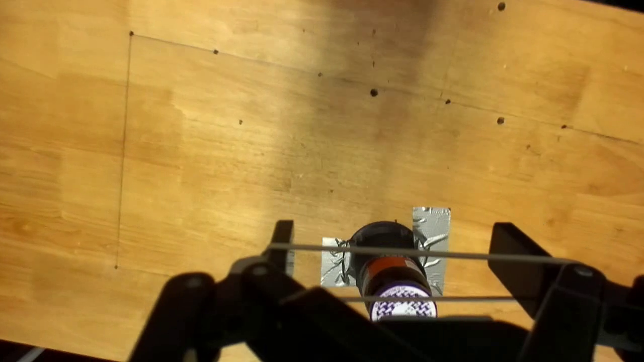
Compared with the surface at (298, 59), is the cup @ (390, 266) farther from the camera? No.
